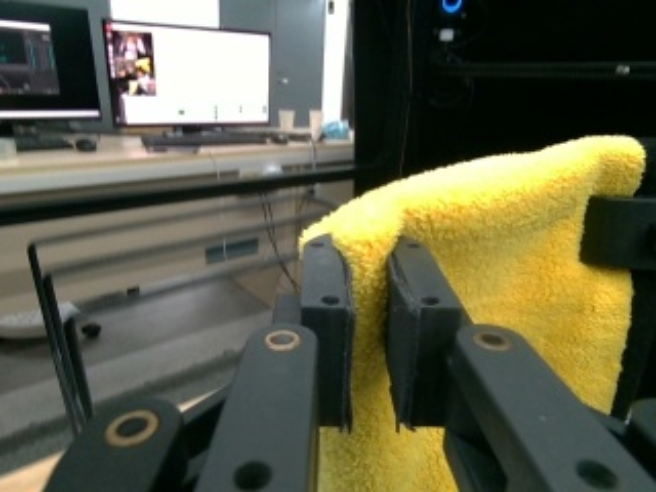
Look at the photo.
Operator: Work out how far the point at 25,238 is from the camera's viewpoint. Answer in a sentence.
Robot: The depth of the point at 25,238 is 3.9 feet.
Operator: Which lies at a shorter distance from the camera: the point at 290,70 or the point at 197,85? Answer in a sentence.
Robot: Of the point at 290,70 and the point at 197,85, the shallower in depth is the point at 197,85.
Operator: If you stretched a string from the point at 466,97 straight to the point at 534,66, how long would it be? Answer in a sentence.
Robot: Between the point at 466,97 and the point at 534,66, the distance is 0.8 feet.
